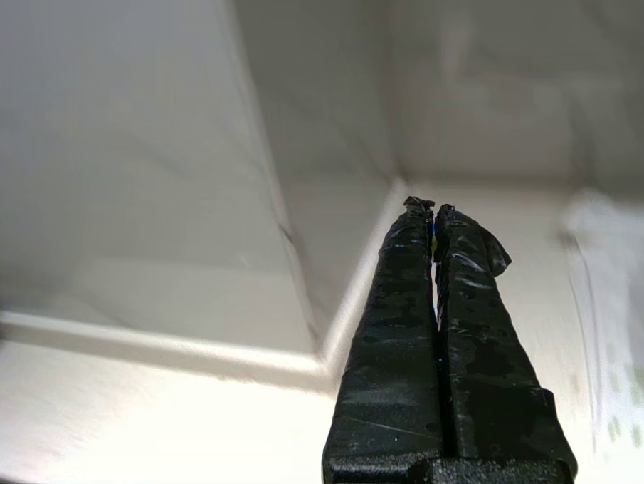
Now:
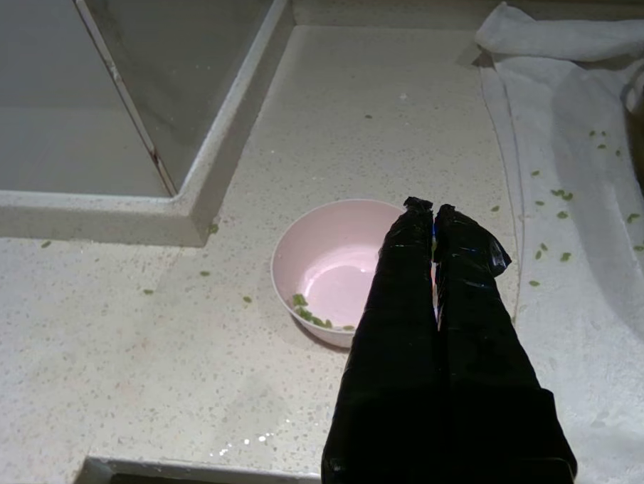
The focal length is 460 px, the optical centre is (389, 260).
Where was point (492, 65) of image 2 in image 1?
[577, 249]
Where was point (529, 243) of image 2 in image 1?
[603, 417]
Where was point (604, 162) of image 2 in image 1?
out of view
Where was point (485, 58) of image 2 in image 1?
[572, 241]
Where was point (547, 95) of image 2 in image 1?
[625, 281]
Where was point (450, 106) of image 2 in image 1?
[538, 284]
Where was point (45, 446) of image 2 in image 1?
out of view
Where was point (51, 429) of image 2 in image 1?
out of view
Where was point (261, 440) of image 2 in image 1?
out of view
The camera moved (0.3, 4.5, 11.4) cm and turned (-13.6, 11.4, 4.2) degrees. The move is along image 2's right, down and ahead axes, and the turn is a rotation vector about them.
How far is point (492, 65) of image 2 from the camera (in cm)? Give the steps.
Same point in image 1: (577, 249)
Lens distortion: small
Without the rotation = (577, 249) rotated by (13.6, -11.4, -4.2) degrees = (476, 130)
Shift in y = 130 − 65 = 65 px
Pixels from centre = 130 − 260 = -130 px
Depth = (focal length × move down − pixels from centre × move ahead) / shift = (460 × 4.5 − (-130) × 11.4) / 65 = (2070 − (-1482)) / 65 = 3552 / 65 = 54.6 cm
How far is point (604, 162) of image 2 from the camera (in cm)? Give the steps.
Same point in image 1: out of view, so can't triangulate
Estimated depth ≈ 43.9 cm
